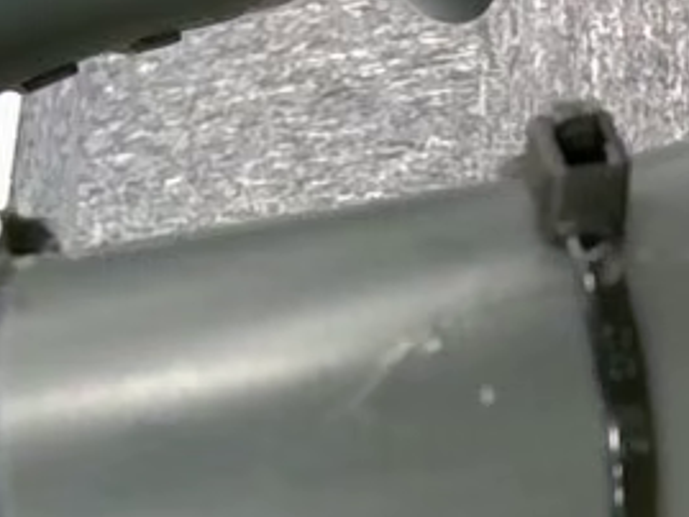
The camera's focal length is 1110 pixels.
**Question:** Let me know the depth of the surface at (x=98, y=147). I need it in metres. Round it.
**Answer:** 1.07 metres

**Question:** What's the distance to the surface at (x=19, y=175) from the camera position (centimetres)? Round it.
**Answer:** 115 centimetres

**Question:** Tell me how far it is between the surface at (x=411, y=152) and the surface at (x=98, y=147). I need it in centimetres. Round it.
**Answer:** 37 centimetres

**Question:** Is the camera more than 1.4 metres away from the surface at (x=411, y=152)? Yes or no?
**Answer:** no

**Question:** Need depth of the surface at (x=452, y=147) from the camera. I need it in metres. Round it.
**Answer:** 0.79 metres

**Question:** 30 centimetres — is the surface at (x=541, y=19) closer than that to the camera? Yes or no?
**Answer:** no

